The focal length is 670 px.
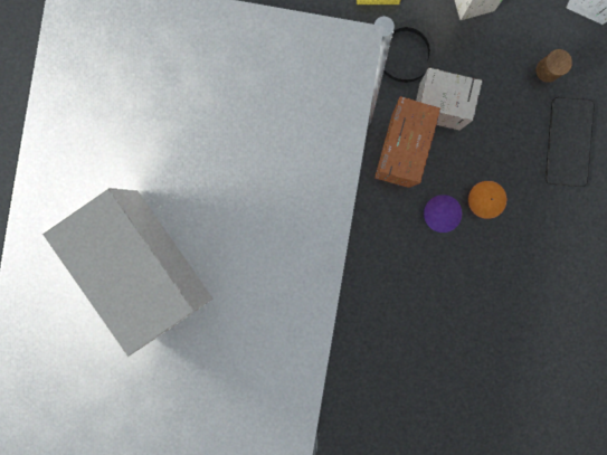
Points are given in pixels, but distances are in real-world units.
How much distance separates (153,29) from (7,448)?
0.350m

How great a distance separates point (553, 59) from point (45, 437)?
33.79 inches

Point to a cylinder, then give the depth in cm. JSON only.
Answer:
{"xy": [553, 65], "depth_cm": 101.1}

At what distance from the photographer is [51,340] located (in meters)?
0.554

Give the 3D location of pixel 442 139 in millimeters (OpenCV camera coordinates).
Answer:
(226, -144, 1083)

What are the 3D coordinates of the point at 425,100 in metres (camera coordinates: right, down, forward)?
(0.177, -0.185, 0.964)

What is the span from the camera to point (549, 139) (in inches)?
41.89

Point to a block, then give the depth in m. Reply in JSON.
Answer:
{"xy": [126, 267], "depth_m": 0.481}

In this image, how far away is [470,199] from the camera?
3.439ft

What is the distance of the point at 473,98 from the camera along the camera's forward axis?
959mm

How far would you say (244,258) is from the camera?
0.542 m

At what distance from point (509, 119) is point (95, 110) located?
731 millimetres

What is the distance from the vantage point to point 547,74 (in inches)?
40.55

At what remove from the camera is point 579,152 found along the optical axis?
3.476ft

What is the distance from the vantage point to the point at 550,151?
106.3 centimetres
